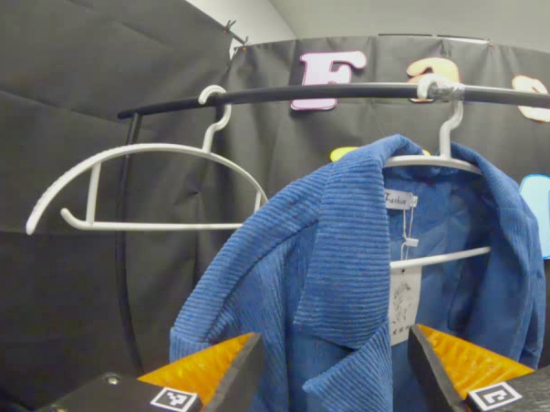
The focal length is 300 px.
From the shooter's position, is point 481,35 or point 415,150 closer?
point 415,150

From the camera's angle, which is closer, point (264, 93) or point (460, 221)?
point (460, 221)

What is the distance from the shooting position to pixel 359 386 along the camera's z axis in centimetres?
14.4

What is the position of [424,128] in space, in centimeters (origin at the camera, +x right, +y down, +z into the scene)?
(49.0, -29.2, 84.0)

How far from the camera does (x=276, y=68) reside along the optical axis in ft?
3.508

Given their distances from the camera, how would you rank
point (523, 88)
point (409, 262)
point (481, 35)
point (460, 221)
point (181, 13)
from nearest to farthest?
point (409, 262) → point (460, 221) → point (523, 88) → point (181, 13) → point (481, 35)

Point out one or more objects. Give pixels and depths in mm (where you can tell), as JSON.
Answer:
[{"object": "blue jacket", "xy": [336, 291], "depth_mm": 150}, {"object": "white hanger", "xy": [448, 160]}, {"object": "empty hanger", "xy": [162, 148]}]

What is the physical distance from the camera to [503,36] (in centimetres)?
157.5

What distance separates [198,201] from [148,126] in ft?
1.147

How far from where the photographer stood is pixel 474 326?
0.745ft

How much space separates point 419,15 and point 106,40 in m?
2.370

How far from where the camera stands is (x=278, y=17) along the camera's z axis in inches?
79.51

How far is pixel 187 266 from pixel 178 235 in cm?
12.5

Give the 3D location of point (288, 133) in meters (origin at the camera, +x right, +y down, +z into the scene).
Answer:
(0.044, -0.293, 1.010)

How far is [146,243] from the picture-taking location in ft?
2.883

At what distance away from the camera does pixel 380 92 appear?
244 millimetres

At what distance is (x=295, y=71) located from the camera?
41.03 inches

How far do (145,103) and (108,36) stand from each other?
317mm
